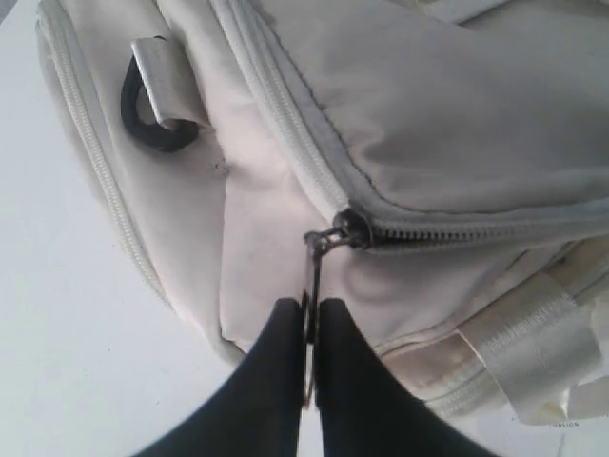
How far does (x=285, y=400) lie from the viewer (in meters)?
0.075

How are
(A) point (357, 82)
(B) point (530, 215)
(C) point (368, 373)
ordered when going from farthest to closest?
(A) point (357, 82)
(B) point (530, 215)
(C) point (368, 373)

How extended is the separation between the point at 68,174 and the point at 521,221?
0.430 meters

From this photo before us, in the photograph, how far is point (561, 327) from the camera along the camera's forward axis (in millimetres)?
165

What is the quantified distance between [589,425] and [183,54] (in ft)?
1.024

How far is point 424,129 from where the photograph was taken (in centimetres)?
17.4

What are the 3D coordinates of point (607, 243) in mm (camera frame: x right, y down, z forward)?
(107, 12, 166)

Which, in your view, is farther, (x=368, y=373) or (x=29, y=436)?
(x=29, y=436)

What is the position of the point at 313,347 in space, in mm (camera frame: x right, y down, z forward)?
(2, 31, 103)

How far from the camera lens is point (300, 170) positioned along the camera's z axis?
0.518ft

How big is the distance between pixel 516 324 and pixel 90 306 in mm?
377

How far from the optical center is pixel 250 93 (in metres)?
0.177

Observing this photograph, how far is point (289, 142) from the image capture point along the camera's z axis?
0.162m

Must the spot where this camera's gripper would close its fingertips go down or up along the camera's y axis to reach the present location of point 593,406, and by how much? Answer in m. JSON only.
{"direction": "down", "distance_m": 0.073}

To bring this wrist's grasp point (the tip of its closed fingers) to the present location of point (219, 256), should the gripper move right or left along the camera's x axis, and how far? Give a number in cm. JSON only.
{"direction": "left", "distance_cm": 3.5}

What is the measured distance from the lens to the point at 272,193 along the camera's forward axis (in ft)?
0.572

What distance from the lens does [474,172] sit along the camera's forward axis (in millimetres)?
165

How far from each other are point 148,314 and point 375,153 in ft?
1.022

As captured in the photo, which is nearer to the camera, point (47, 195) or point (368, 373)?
point (368, 373)

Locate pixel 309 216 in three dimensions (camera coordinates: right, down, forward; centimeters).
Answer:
(0.2, 0.3, 16.4)

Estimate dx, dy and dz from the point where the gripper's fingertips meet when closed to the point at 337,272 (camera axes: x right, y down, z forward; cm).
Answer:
(1.0, -1.0, 4.1)

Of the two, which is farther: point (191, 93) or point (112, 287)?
point (112, 287)

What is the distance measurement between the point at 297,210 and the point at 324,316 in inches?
2.69

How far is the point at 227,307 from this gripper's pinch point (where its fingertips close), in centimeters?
5.9

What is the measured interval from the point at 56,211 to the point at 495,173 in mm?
421

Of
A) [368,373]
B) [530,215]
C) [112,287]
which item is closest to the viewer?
[368,373]

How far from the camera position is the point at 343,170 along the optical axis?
155 mm
